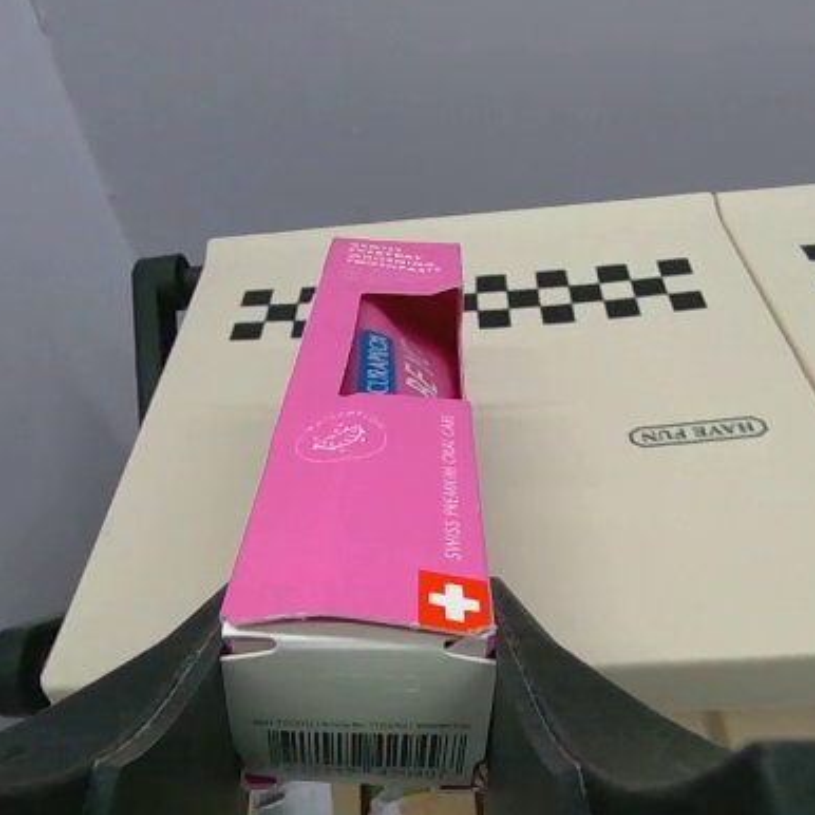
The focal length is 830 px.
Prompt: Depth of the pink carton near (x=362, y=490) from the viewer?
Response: I'd say 13.5 centimetres.

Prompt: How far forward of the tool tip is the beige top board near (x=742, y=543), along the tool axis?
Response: Still 5.1 centimetres.

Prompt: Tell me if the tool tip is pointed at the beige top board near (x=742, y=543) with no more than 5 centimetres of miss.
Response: No.

